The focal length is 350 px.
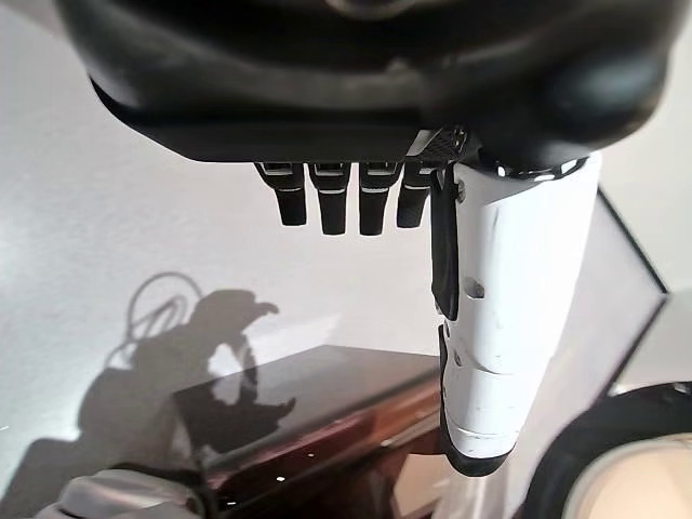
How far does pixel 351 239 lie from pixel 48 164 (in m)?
0.511

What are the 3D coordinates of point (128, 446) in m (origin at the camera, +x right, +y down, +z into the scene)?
(-0.311, 0.261, 0.483)

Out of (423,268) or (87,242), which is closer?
(87,242)

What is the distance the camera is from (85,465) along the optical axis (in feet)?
1.496

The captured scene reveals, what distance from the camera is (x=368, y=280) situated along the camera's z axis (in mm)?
736

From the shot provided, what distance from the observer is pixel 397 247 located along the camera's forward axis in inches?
31.30

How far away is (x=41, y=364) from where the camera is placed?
0.462 meters

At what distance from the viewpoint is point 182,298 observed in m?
0.561

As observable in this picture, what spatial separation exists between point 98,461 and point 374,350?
45.3cm

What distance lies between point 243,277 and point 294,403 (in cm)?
23.3

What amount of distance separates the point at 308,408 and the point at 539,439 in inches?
25.93

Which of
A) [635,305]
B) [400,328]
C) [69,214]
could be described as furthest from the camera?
[635,305]

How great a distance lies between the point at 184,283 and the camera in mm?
569

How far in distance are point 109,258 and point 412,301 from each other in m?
0.561

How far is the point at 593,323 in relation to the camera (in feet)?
3.764

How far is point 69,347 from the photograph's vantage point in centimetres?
48.0

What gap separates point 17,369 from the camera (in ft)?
1.475

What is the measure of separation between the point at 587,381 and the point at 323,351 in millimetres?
886

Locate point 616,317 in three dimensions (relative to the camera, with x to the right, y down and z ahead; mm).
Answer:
(915, 217, 1234)

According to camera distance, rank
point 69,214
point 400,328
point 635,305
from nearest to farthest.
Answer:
1. point 69,214
2. point 400,328
3. point 635,305

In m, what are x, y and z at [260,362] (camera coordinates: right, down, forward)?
(-0.160, 0.180, 0.592)

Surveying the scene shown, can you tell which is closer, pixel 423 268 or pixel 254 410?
pixel 254 410

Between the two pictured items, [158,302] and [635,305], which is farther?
[635,305]
